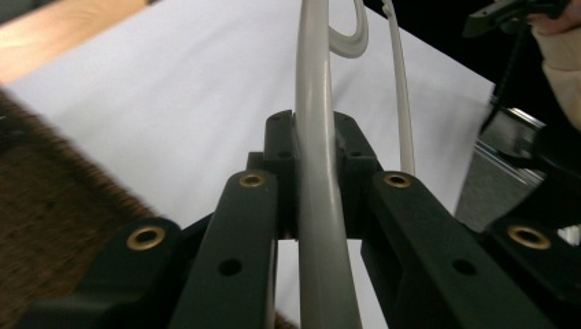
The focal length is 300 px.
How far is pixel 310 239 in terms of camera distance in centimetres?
8.1

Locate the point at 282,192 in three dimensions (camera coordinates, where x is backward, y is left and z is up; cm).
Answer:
(-8.9, 0.2, -0.9)

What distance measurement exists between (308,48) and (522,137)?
192.3 centimetres

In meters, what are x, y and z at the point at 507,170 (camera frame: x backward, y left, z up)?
(-1.431, -1.064, -0.033)

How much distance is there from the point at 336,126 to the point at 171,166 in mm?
253

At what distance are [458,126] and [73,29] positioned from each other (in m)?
0.563

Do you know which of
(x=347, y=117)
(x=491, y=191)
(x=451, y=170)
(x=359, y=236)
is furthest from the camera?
(x=491, y=191)

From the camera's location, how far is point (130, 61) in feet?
1.212

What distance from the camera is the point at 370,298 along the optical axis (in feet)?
0.982

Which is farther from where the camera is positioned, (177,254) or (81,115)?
(81,115)

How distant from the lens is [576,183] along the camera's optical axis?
0.401 metres

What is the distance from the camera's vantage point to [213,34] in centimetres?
42.7

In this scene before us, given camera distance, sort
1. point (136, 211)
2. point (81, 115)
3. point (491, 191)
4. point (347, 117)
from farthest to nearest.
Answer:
point (491, 191) > point (81, 115) > point (136, 211) > point (347, 117)

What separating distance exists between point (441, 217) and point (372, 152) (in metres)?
0.030

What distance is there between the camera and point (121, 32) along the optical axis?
1.276 ft

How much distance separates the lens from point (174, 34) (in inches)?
16.09

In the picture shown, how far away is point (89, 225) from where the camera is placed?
0.266m

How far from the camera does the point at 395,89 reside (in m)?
0.462

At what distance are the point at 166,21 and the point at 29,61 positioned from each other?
0.561ft

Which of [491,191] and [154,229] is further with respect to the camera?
[491,191]

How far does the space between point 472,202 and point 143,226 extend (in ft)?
4.837

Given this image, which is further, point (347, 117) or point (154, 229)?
point (347, 117)

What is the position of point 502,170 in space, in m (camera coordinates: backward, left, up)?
(-1.423, -1.031, -0.033)
